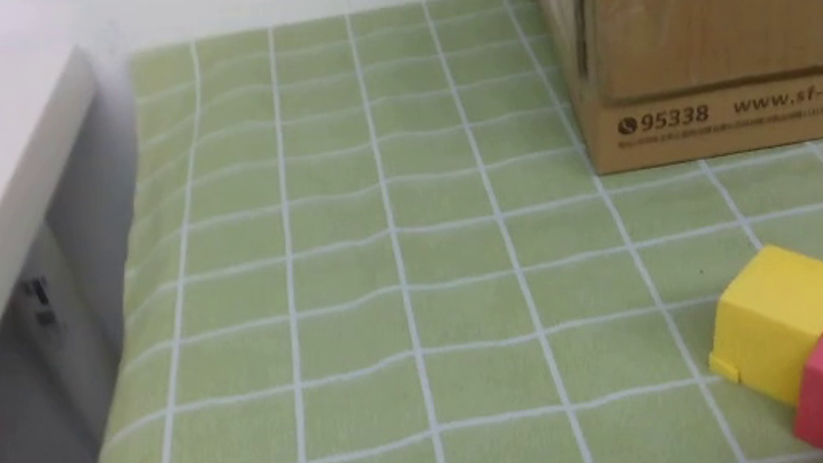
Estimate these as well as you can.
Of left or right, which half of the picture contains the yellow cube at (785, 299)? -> right
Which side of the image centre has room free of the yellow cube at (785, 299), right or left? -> left
